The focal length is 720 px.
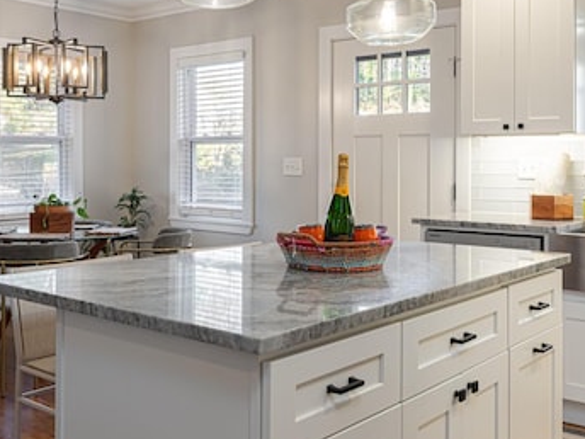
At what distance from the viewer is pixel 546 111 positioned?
12.6ft

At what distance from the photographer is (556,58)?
12.5ft

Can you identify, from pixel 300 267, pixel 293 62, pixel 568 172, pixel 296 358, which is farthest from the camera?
pixel 293 62

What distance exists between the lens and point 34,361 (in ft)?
7.51

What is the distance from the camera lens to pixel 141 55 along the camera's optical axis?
6.34m

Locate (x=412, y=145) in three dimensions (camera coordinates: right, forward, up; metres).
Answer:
(0.77, 4.70, 0.48)

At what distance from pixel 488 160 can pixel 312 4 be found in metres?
1.76

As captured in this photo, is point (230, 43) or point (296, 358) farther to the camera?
point (230, 43)

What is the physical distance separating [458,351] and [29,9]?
490 cm

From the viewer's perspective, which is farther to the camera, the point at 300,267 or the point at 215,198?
the point at 215,198

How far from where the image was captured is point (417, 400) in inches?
69.2

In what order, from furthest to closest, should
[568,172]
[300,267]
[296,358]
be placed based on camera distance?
1. [568,172]
2. [300,267]
3. [296,358]

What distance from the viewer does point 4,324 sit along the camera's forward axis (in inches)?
154

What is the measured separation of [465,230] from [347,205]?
176cm

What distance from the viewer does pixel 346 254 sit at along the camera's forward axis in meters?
2.02

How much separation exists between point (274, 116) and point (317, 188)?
2.19ft

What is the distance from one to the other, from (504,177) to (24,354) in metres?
3.04

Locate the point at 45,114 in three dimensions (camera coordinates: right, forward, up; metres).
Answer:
(-2.01, 5.80, 0.85)

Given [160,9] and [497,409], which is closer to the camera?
[497,409]

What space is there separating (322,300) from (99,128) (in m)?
4.95

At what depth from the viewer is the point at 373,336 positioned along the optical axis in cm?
160

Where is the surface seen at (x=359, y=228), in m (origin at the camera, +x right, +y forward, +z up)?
(0.20, 2.17, -0.03)

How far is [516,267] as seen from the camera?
2.17 meters
